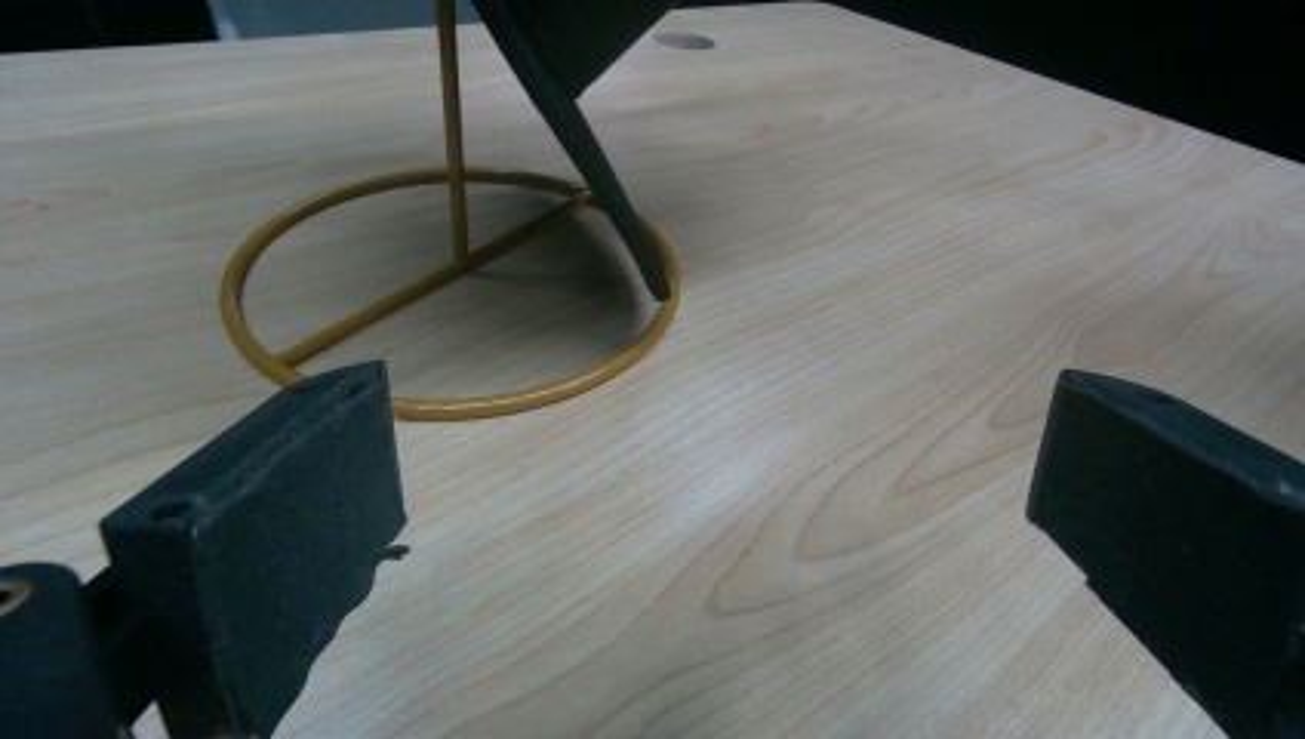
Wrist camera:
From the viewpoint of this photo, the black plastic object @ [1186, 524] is 0.08 m away.
